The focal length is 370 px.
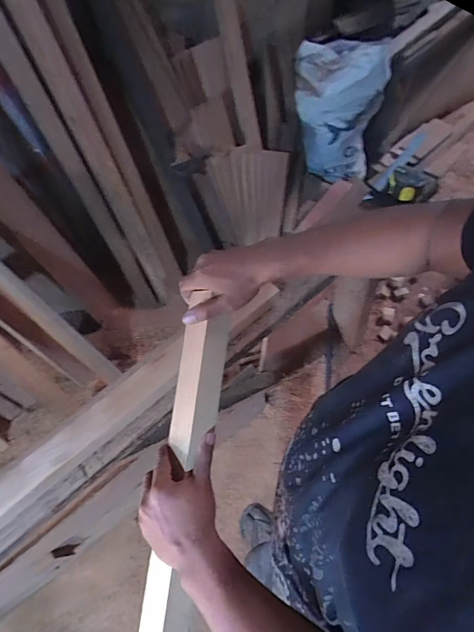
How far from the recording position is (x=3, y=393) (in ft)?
3.85

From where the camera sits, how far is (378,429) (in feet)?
1.01

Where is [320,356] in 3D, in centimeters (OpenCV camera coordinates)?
(29.6, 14.2, 131.7)

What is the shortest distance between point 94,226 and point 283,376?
80.9 cm

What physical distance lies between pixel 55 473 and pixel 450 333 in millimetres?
661

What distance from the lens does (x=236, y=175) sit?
134.7 centimetres

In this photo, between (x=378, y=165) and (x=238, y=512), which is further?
(x=378, y=165)

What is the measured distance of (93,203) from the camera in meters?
1.20

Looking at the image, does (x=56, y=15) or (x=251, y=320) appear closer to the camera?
(x=251, y=320)

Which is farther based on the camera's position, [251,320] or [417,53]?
[417,53]

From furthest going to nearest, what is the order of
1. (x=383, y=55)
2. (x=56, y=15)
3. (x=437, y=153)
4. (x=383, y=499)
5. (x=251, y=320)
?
(x=437, y=153), (x=383, y=55), (x=56, y=15), (x=251, y=320), (x=383, y=499)

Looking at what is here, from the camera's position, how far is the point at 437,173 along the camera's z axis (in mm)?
1661

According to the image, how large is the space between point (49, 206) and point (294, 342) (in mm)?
890

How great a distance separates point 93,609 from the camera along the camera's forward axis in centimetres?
120.4

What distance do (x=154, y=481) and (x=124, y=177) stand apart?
98.8cm

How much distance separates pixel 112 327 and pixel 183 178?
573 mm

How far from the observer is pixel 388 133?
1.51 meters

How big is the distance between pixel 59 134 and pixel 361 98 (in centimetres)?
93.6

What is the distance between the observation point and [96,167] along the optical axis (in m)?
1.12

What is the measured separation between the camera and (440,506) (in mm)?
201

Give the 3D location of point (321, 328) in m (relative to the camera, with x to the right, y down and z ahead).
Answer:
(0.286, 0.042, 1.265)

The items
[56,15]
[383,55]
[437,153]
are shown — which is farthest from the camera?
[437,153]

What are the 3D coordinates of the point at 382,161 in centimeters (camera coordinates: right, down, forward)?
(64.9, -69.0, 167.2)
